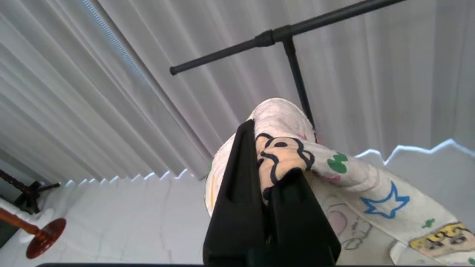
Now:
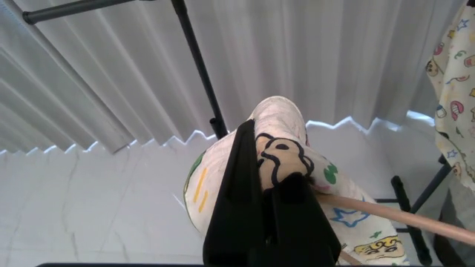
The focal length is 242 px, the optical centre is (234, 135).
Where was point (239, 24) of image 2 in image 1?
[321, 56]
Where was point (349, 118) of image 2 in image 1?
[451, 141]
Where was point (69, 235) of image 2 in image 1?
[166, 252]
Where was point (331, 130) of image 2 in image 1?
[427, 154]
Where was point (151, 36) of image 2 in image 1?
[239, 75]
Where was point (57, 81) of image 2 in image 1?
[162, 118]
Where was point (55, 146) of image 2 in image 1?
[153, 173]
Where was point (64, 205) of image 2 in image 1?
[162, 225]
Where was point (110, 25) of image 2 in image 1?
[207, 69]
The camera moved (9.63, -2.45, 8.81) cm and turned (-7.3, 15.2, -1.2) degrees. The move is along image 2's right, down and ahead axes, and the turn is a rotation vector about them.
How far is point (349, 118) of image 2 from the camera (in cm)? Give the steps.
In image 1: (451, 141)
Lens distortion: small
Corrected for the turn = (451, 141) rotated by (7.3, -15.2, 1.2) degrees = (356, 115)
Disparity in x = 356 − 349 = 7 px, too small to triangulate
Depth by eye ≈ 148.2 cm
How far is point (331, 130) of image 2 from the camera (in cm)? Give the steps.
In image 1: (427, 154)
Lens distortion: small
Corrected for the turn = (427, 154) rotated by (7.3, -15.2, 1.2) degrees = (338, 125)
Disparity in x = 338 − 331 = 7 px, too small to triangulate
Depth by eye ≈ 150.0 cm
